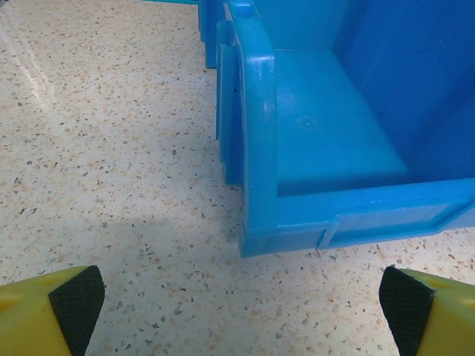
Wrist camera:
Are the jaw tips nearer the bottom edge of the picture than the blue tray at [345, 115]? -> yes
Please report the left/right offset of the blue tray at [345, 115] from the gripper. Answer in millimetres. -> right: 88
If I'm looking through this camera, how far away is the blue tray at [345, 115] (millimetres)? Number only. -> 246
